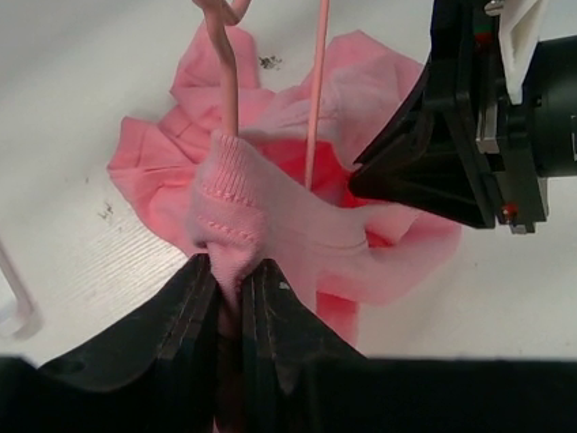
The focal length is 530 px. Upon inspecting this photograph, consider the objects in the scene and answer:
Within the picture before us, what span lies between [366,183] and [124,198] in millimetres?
242

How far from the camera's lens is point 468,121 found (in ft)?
0.65

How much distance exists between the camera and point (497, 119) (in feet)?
0.63

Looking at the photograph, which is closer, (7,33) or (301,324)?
(301,324)

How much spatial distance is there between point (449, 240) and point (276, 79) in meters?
0.20

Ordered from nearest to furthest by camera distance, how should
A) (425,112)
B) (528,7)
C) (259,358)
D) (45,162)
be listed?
(259,358), (528,7), (425,112), (45,162)

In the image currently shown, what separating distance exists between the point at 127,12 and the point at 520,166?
0.41 m

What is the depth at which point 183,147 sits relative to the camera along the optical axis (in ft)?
1.49

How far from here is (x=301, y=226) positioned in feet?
0.56

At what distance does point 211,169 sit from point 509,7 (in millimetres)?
110

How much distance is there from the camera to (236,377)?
0.390 ft

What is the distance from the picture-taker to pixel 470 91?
0.633 ft

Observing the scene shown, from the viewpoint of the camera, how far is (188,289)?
11.1cm

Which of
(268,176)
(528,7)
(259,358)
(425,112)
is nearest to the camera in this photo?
(259,358)

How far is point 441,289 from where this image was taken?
437 mm

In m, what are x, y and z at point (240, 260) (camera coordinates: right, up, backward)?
(-0.011, -0.010, -0.124)

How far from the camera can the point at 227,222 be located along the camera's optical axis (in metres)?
0.13

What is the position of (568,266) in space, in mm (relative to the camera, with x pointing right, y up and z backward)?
(220, -39, -432)

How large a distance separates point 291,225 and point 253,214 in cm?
3.2

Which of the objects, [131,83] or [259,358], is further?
[131,83]

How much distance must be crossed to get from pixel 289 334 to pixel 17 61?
0.51 meters

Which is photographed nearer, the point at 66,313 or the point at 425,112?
the point at 425,112

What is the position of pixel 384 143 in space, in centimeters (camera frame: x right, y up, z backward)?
(4.9, 3.7, -27.6)
